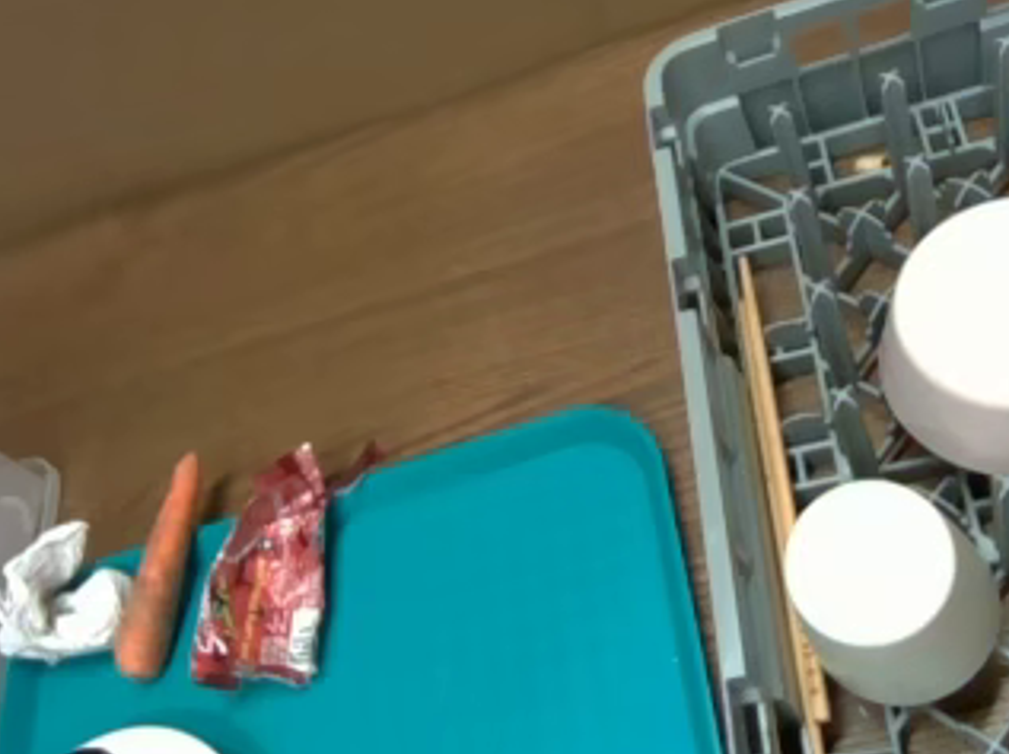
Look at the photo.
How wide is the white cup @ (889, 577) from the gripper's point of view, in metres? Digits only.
0.059

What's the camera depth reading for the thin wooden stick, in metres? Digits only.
0.538

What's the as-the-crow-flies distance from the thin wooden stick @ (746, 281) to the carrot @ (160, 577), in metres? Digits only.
0.364

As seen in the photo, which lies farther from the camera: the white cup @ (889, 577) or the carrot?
carrot

